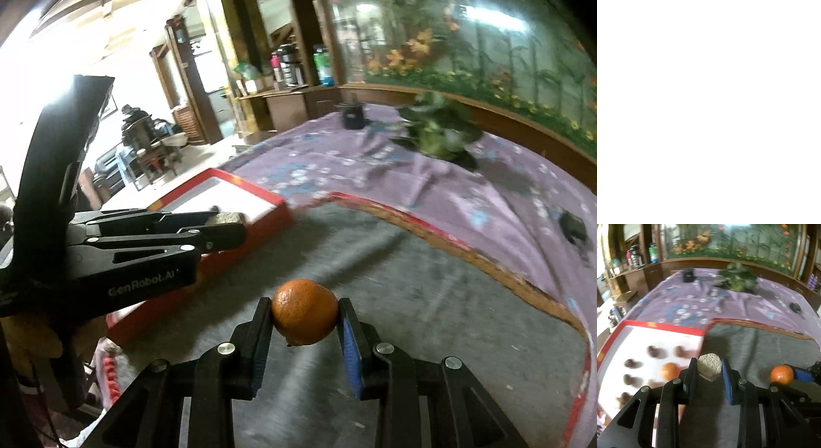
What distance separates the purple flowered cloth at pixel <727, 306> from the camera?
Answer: 32.3 cm.
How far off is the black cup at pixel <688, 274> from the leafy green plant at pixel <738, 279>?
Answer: 22.5 cm.
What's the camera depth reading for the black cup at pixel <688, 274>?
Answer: 42.0 cm.
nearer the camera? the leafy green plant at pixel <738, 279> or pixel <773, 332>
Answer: Pixel <773, 332>.
